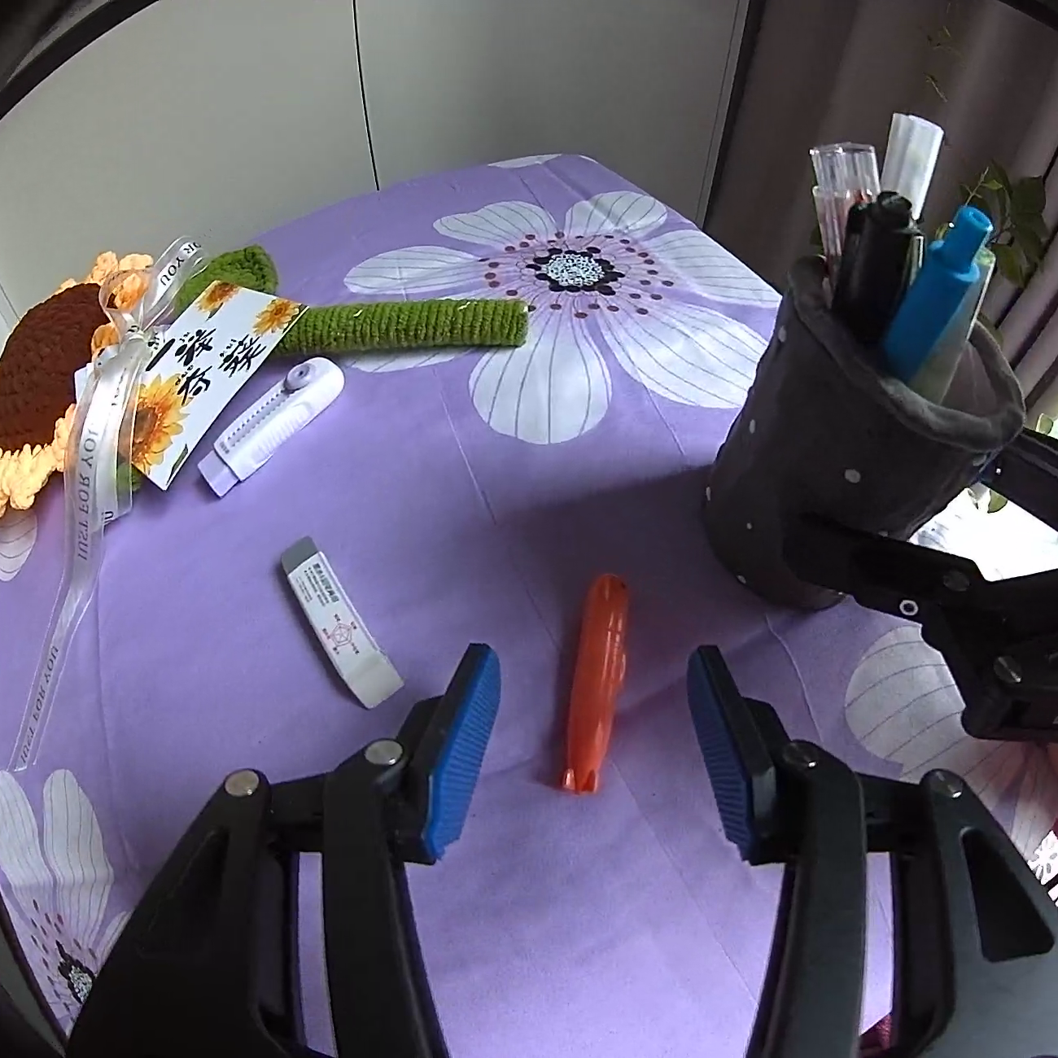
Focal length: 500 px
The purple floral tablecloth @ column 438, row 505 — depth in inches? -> about 7.0 in
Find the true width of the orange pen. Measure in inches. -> about 0.6 in
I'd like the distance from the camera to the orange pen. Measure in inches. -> about 5.5 in
